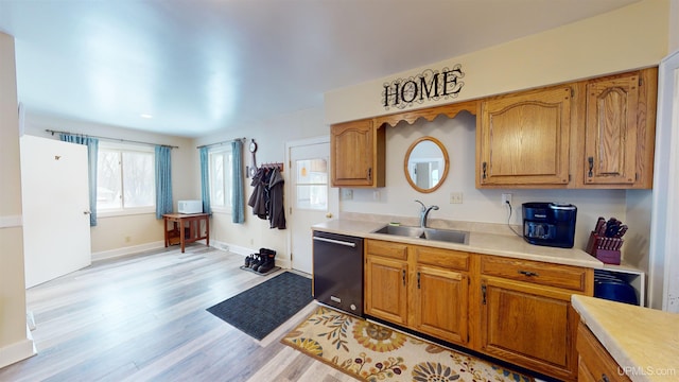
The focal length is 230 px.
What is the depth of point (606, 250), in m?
1.610
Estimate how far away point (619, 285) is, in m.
1.544
